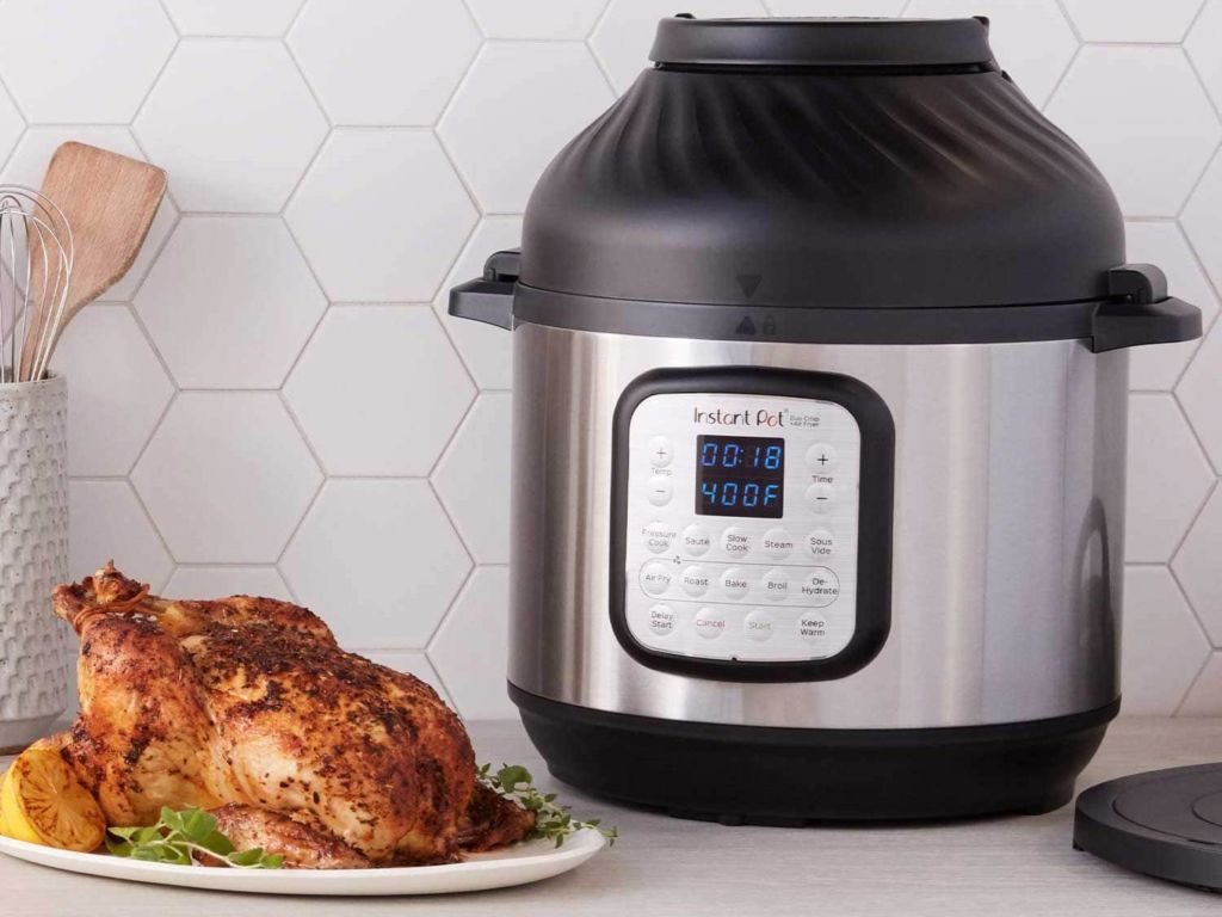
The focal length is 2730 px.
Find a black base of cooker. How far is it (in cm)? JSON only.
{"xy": [813, 763], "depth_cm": 132.9}
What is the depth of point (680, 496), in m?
1.323
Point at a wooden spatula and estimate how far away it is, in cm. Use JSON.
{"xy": [97, 226], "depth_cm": 155.8}
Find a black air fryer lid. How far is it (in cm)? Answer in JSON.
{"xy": [825, 201], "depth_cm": 129.8}
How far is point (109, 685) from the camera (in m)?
1.280
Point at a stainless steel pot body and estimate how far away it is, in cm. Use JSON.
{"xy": [950, 535], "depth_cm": 132.0}
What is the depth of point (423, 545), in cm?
163.1
